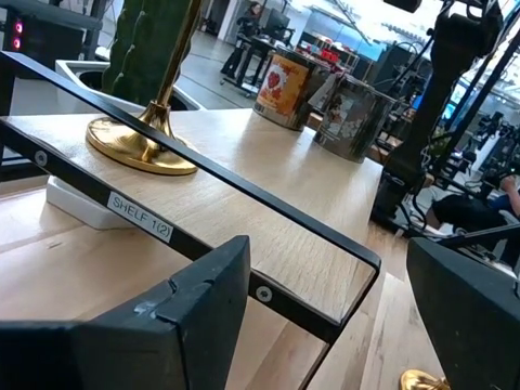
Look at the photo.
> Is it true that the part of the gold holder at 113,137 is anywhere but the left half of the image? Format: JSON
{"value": "no"}
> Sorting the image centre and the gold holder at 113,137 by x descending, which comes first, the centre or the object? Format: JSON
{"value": "the centre"}
